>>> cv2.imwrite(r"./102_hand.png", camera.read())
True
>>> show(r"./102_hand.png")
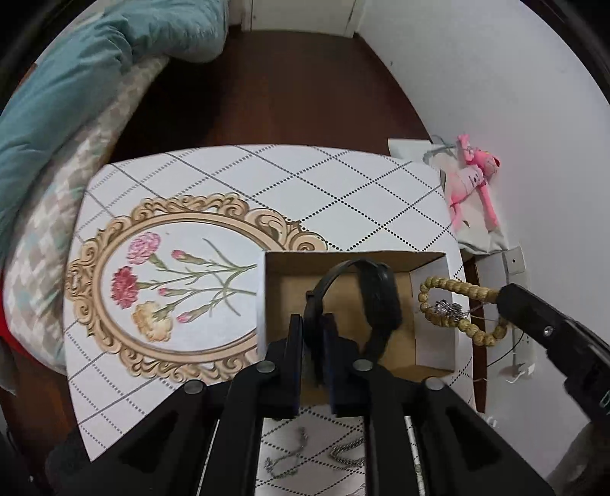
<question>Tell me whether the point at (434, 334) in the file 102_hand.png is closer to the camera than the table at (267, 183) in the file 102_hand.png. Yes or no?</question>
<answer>yes</answer>
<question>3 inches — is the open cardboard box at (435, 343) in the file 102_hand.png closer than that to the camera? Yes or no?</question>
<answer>no</answer>
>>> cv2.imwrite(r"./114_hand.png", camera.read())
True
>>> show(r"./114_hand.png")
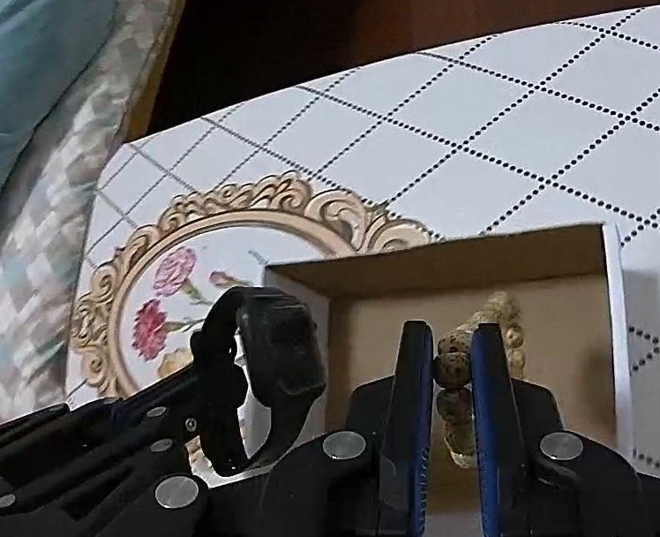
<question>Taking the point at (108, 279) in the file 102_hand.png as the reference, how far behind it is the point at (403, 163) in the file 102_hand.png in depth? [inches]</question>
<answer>4.4 inches behind.</answer>
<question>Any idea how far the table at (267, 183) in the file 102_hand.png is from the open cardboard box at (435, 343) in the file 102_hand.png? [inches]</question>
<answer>Roughly 10.3 inches in a straight line.</answer>
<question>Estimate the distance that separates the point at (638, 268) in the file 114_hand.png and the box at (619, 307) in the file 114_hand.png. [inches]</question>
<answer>roughly 3.2 inches</answer>
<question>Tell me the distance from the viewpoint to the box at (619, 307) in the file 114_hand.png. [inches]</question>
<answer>The camera is 7.4 inches from the box at (619, 307) in the file 114_hand.png.</answer>
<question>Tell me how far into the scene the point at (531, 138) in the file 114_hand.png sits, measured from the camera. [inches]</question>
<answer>11.9 inches from the camera.</answer>
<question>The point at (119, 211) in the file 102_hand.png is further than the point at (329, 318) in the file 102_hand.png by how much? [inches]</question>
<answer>4.5 inches, approximately.</answer>
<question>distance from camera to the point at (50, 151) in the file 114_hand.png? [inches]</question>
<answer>Roughly 22.2 inches.</answer>
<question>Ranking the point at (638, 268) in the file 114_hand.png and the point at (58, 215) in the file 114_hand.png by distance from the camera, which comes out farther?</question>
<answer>Probably the point at (58, 215) in the file 114_hand.png.</answer>
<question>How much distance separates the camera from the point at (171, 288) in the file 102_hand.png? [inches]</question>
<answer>8.6 inches from the camera.</answer>
